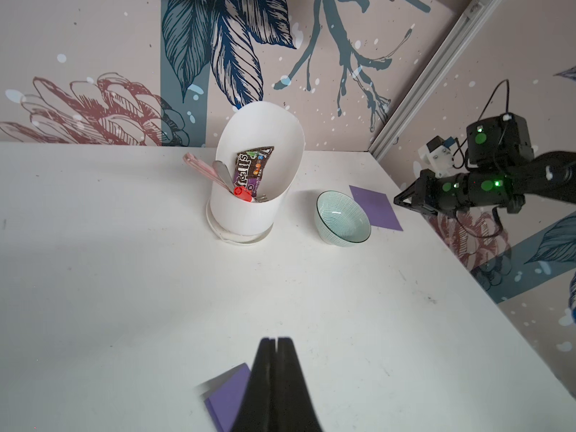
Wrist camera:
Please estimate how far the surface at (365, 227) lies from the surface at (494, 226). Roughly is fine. Straight-line distance, the surface at (365, 227) to the surface at (494, 226): 39 centimeters.
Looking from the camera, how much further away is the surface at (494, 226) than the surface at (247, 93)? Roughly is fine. From the viewpoint, the surface at (494, 226) is farther than the surface at (247, 93) by approximately 11 centimeters.
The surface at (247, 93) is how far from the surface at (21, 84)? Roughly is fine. A string stretched from the surface at (21, 84) to the surface at (247, 93) would measure 35 centimeters.
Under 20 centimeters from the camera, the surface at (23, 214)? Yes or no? No
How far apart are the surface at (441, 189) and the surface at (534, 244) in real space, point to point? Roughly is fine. Taking depth into account, the surface at (441, 189) and the surface at (534, 244) are 31 centimeters apart.
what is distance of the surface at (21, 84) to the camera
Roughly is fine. In this image, the depth of the surface at (21, 84) is roughly 33 centimeters.
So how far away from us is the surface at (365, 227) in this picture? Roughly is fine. The camera's distance to the surface at (365, 227) comes out to 47 centimeters.
